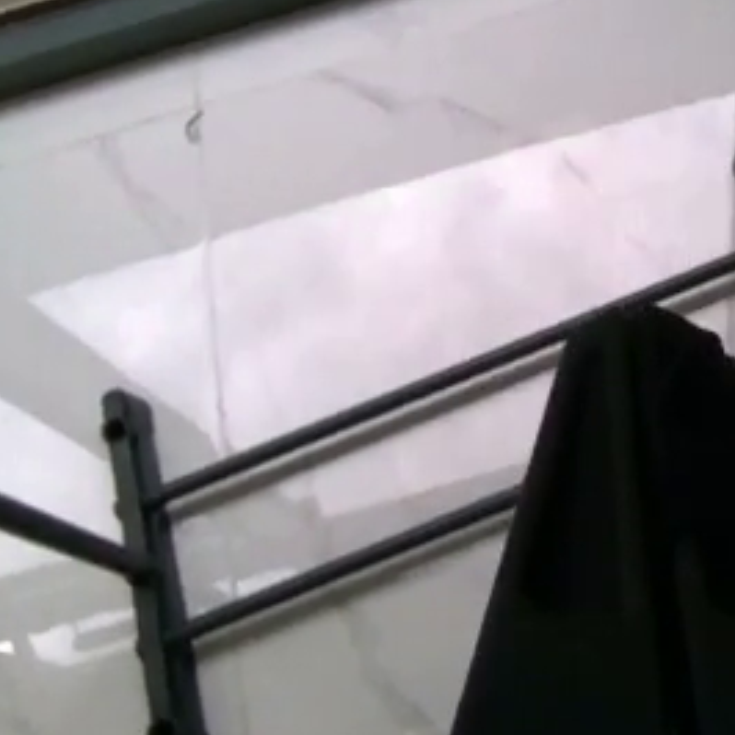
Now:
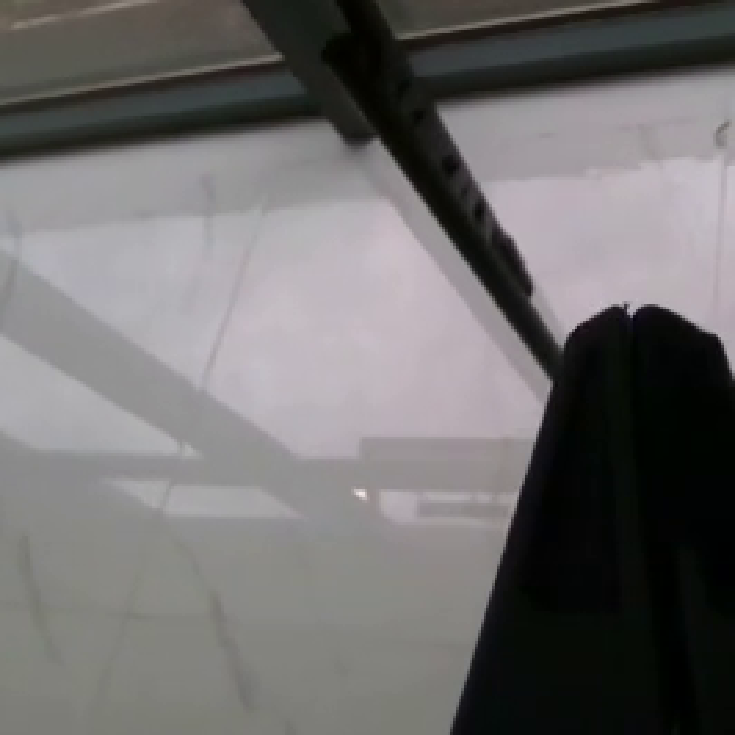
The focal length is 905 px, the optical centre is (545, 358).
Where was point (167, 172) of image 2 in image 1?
out of view
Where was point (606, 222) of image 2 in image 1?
[74, 257]
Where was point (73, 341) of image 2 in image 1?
out of view
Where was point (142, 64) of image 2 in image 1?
out of view
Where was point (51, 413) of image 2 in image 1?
out of view
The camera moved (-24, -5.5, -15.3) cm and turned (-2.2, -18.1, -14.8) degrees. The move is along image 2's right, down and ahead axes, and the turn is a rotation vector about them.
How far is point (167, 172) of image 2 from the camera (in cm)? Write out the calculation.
Same point in image 1: out of view, so can't triangulate
Depth ≈ 168.2 cm
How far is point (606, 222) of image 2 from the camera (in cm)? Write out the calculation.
Same point in image 1: (74, 257)
Lens distortion: small
Without the rotation = (74, 257) rotated by (2.2, 18.1, 14.8) degrees = (431, 161)
Disparity in x = 431 − 606 = -175 px
Pixels from centre = 431 − 545 = -114 px
Depth = (focal length × move right − pixels from centre × move ahead) / disparity = (905 × (-24) − (-114) × (-15.3)) / (-175) = (-21720 − 1744.2) / (-175) = -23464.2 / (-175) = 134.1 cm
